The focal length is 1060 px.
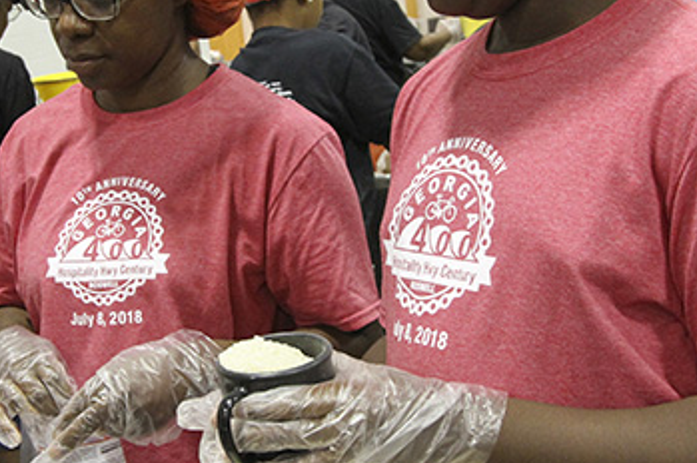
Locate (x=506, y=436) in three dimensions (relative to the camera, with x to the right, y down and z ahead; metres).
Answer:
(0.13, 0.16, 0.87)

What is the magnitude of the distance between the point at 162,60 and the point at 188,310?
356 mm

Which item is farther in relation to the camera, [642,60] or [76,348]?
[76,348]

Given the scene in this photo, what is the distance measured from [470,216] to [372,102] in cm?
218

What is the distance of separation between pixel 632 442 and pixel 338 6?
3.50 metres

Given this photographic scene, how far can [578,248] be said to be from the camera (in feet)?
2.92

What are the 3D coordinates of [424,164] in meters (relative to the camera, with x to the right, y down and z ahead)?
(0.07, -0.07, 1.05)

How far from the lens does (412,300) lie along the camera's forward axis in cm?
102

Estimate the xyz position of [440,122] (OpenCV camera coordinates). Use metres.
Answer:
(0.09, -0.11, 1.06)

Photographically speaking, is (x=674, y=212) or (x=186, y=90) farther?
(x=186, y=90)

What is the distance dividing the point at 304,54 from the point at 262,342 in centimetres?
217

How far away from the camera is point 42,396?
1.27 metres

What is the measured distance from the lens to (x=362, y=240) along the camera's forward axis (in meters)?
1.44

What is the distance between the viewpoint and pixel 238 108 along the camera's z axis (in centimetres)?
142

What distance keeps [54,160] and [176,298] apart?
0.29m

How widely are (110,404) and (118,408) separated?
0.04ft

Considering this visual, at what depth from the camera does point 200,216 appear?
4.50ft

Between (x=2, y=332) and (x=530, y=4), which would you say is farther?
(x=2, y=332)

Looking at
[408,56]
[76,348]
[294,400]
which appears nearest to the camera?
[294,400]

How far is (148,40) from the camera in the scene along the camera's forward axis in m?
1.42

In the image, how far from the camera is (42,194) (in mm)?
1454

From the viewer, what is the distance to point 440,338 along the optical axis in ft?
3.24

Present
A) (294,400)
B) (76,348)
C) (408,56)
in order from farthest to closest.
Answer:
(408,56)
(76,348)
(294,400)
